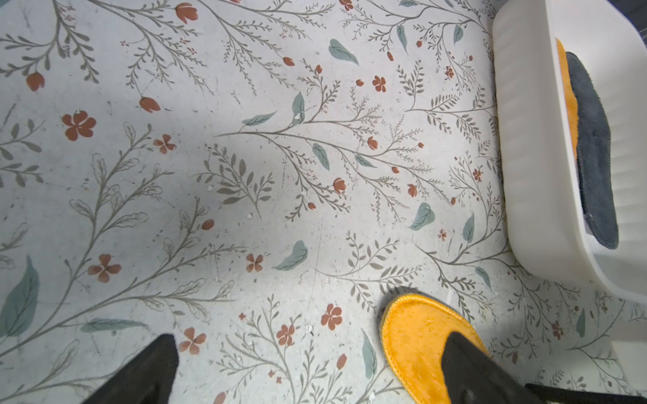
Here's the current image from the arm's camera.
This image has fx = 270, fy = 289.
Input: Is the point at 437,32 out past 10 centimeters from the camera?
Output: yes
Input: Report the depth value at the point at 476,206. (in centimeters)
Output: 29.4
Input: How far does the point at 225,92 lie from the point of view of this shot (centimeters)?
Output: 19.3
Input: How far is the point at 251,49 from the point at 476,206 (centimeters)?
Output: 26.1
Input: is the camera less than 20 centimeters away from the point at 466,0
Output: no
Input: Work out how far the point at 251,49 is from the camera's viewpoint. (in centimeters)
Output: 20.8
